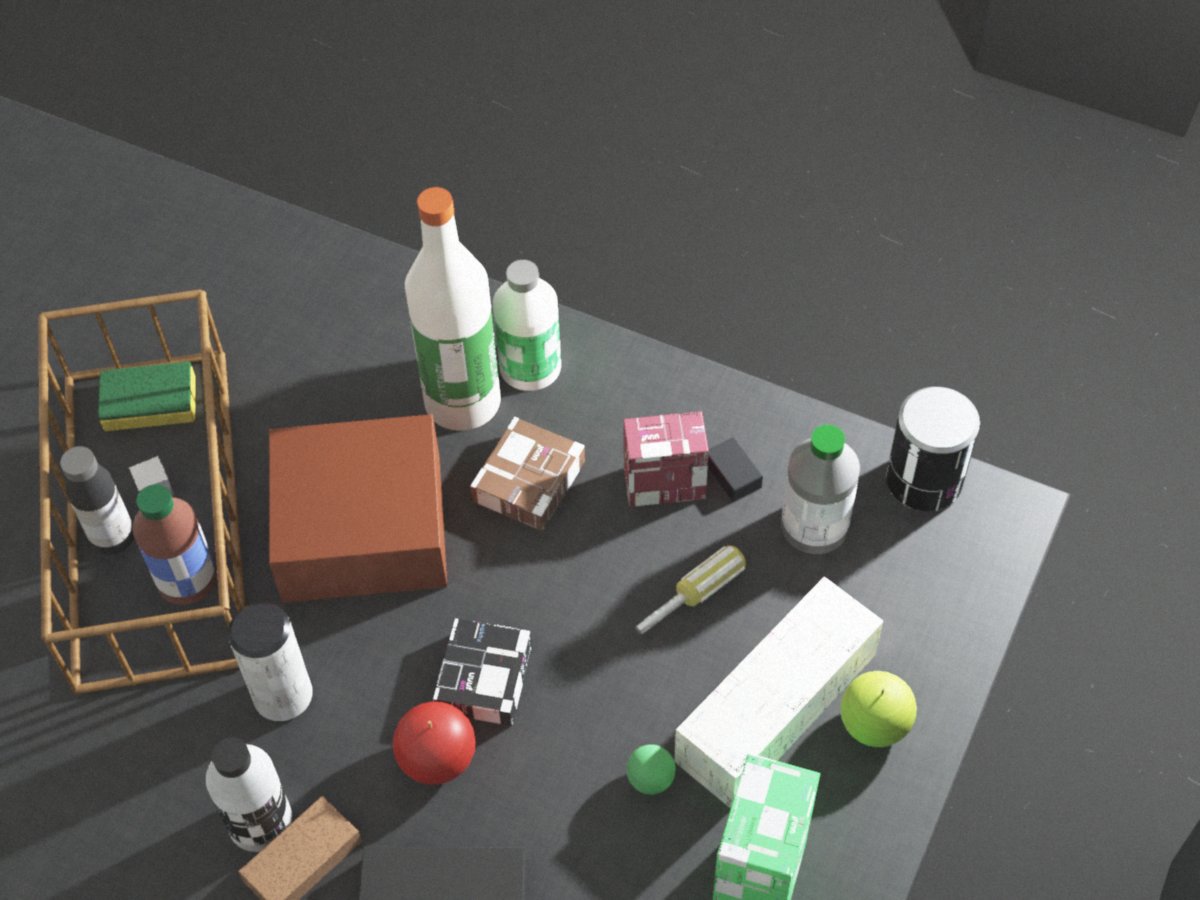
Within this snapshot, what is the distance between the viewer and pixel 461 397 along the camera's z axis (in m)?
1.79

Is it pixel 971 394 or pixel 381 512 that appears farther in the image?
pixel 971 394

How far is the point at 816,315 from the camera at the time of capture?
2.78m

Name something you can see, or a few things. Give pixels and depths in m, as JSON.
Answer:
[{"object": "bottle", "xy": [527, 328], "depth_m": 1.773}]

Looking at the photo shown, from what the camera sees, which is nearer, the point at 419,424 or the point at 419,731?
the point at 419,731

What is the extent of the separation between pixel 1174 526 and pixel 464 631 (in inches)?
50.55

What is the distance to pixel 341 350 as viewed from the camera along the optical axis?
1.89 metres

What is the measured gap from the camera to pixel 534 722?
5.442 ft

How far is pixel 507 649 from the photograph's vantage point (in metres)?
1.67

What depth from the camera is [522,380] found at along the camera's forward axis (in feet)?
6.05

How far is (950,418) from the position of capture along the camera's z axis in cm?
169.9

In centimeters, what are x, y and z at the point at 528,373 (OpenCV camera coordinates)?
(-7.1, -7.6, 183.4)

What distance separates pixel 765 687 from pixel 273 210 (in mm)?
786

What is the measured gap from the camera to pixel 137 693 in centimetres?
168.1

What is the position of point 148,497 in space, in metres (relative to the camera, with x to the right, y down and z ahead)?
(-0.398, 0.042, 1.627)

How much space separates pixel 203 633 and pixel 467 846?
328 mm

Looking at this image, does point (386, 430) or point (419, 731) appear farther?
point (386, 430)

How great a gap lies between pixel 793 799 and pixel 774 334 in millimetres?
1395
